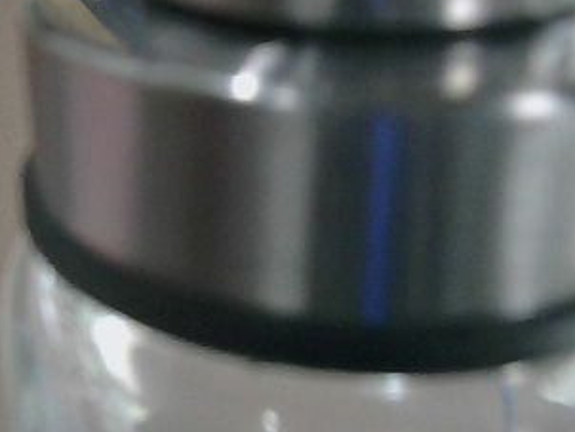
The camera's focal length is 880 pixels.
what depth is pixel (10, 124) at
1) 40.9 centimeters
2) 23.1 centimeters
1
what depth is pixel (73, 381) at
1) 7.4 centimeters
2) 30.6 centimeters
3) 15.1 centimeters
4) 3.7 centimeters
2
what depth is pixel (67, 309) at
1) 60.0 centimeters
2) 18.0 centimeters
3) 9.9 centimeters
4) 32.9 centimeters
4
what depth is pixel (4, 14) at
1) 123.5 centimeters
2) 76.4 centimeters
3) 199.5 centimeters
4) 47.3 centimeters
4
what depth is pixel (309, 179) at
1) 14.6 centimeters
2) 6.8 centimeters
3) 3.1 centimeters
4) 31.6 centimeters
4
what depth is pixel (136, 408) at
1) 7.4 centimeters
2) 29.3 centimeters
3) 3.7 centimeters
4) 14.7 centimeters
2
